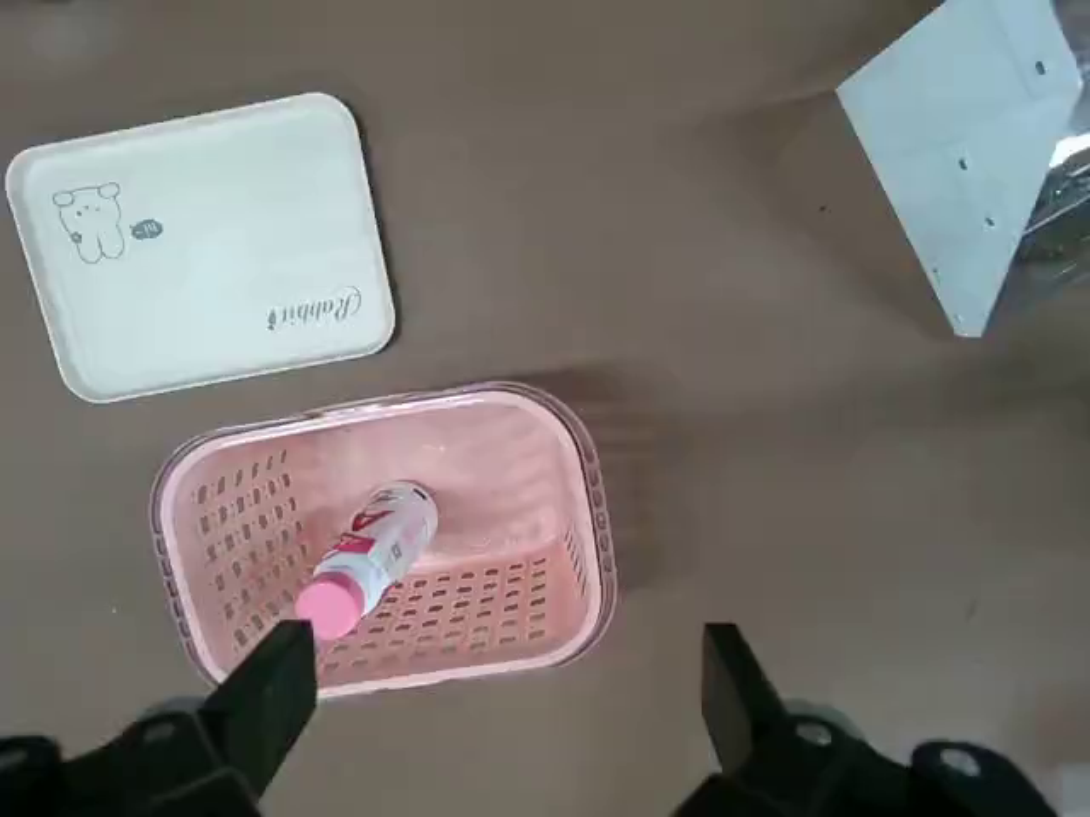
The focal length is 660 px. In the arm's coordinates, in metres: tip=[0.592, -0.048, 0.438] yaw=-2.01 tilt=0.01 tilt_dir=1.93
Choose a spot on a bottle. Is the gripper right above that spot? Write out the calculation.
Bottle: at (392, 531)
Going straight down, the gripper lands at: (552, 407)
Gap right in the image ≈ -0.116 m
Gap up in the image ≈ -0.079 m
Image right, in the arm's axes = (cos(yaw), sin(yaw)) = (cos(-2.01), sin(-2.01)) = (-0.425, -0.905)
Image up, in the arm's axes = (-sin(yaw), cos(yaw)) = (0.905, -0.425)
Move = gap right × image right + gap up × image up = -0.116 × (-0.425, -0.905) + (-0.079) × (0.905, -0.425) = (-0.022, 0.139) m
Target = tip + move = (0.592, -0.048) + (-0.022, 0.139) = (0.570, 0.091) m
Length of the move = √((-0.022)² + 0.139²) = 0.141 m
Lined up (within 0.02 m)? 0.141 ≥ 0.02, so no
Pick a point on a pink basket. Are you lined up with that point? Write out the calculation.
Pink basket: at (513, 588)
Going straight down, the gripper lands at: (552, 407)
Gap right in the image ≈ -0.032 m
Gap up in the image ≈ -0.144 m
Image right, in the arm's axes = (cos(yaw), sin(yaw)) = (cos(-2.01), sin(-2.01)) = (-0.425, -0.905)
Image up, in the arm's axes = (-sin(yaw), cos(yaw)) = (0.905, -0.425)
Move = gap right × image right + gap up × image up = -0.032 × (-0.425, -0.905) + (-0.144) × (0.905, -0.425) = (-0.117, 0.090) m
Target = tip + move = (0.592, -0.048) + (-0.117, 0.090) = (0.475, 0.042) m
Length of the move = √((-0.117)² + 0.090²) = 0.148 m
Lined up (within 0.02 m)? 0.148 ≥ 0.02, so no
